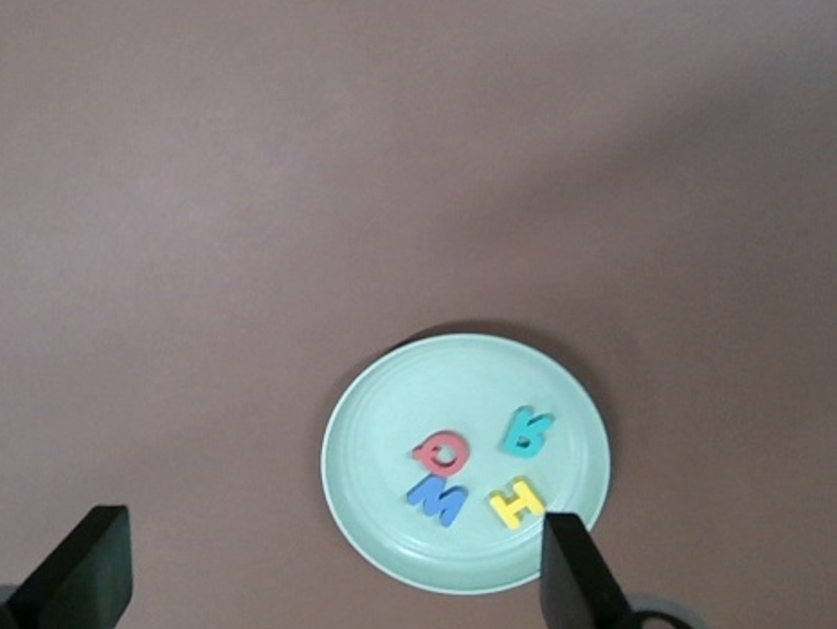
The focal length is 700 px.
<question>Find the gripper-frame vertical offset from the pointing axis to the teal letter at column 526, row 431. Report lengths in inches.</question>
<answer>3 inches down</answer>
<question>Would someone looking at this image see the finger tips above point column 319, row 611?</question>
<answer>yes</answer>
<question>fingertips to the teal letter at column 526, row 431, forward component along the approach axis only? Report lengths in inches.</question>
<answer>13 inches</answer>
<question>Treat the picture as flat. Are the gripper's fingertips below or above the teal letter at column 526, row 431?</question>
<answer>below</answer>
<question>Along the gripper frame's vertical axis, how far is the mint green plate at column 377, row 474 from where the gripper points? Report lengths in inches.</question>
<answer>4 inches down</answer>
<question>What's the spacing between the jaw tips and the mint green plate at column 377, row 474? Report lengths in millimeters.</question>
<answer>358 millimeters</answer>
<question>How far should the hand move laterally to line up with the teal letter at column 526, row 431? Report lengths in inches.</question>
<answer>4 inches to the right</answer>
